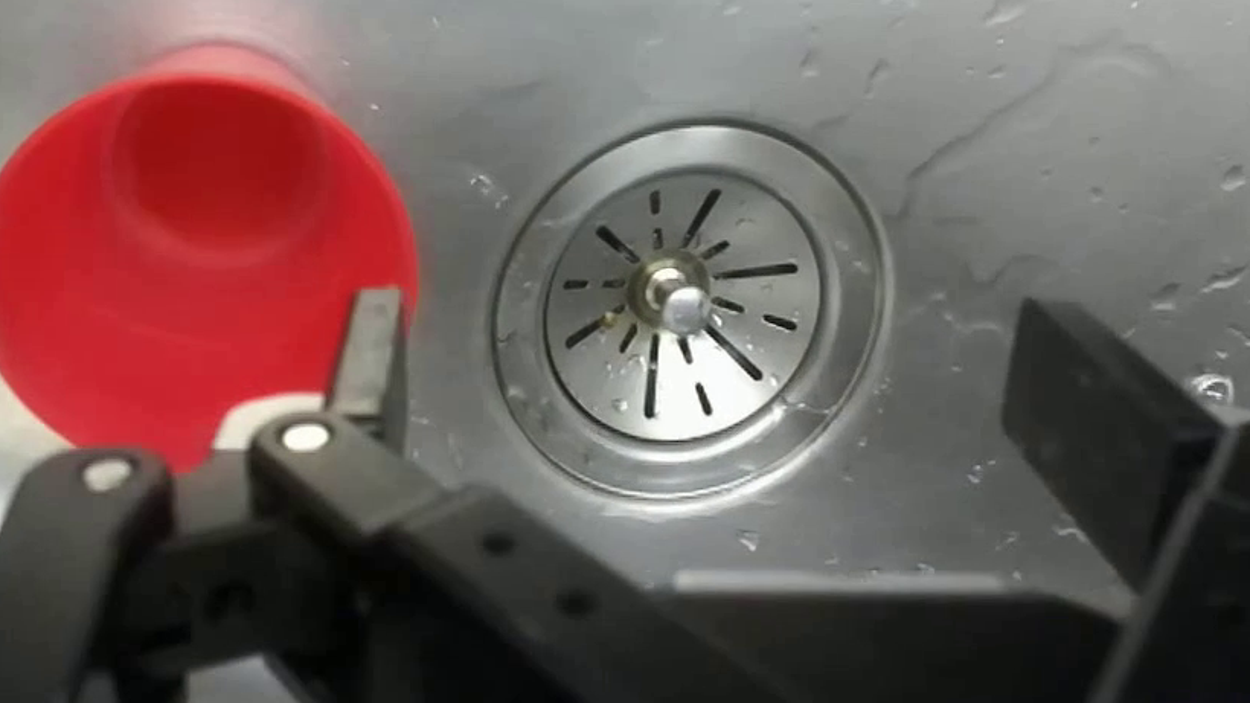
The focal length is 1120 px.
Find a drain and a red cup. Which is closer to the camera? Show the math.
Drain: pixel (686, 308), depth ≈ 30.7 cm
Red cup: pixel (192, 217), depth ≈ 27.6 cm
Compare the depths: 27.6 < 30.7
Answer: red cup
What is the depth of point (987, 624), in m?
0.092
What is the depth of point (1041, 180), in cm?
30.8
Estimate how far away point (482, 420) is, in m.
0.307
